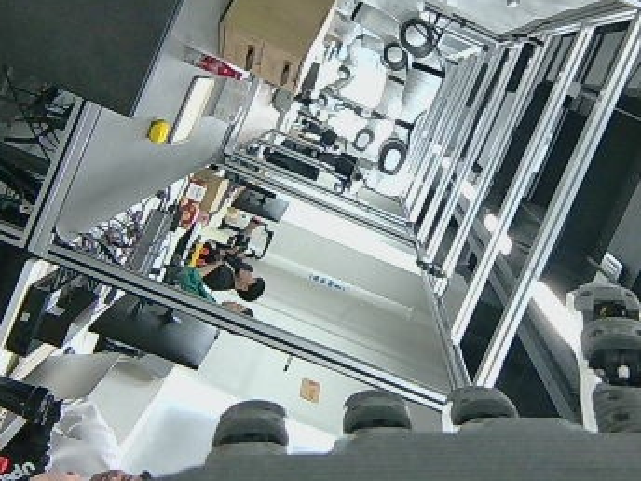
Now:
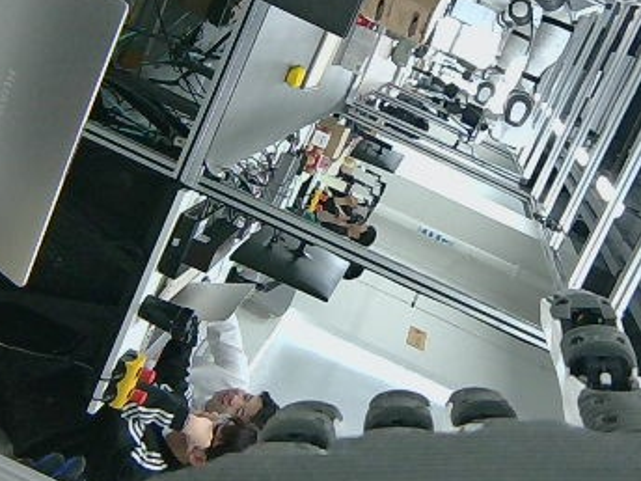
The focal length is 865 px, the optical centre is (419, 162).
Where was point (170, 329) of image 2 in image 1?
[22, 411]
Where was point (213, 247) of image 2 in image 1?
[68, 319]
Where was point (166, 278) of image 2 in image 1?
[17, 357]
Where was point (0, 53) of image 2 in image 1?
out of view
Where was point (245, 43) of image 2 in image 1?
hidden
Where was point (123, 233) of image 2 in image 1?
out of view
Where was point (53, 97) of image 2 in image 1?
out of view
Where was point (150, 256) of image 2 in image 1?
out of view
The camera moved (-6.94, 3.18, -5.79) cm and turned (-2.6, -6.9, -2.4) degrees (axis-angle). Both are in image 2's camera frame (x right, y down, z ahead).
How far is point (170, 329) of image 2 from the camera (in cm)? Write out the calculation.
Match in image 1: (22, 411)
Lens distortion: small
Corrected for the turn = (22, 411) rotated by (2.6, 6.9, 2.4) degrees = (137, 345)
Disparity in x = 137 - 170 = -33 px
Pixels from centre = 137 - 419 = -282 px
Depth = (focal length · move right - pixels from centre · move ahead) / disparity = (865 · (-6.94) - (-282) · (-5.79)) / (-33) = (-6003.1 - 1632.78) / (-33) = -7635.88 / (-33) = 231.4 cm
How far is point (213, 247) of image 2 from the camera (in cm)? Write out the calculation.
Match in image 1: (68, 319)
Lens distortion: small
Corrected for the turn = (68, 319) rotated by (2.6, 6.9, 2.4) degrees = (181, 261)
Disparity in x = 181 - 213 = -32 px
Pixels from centre = 181 - 419 = -238 px
Depth = (focal length · move right - pixels from centre · move ahead) / disparity = (865 · (-6.94) - (-238) · (-5.79)) / (-32) = (-6003.1 - 1378.02) / (-32) = -7381.12 / (-32) = 230.7 cm
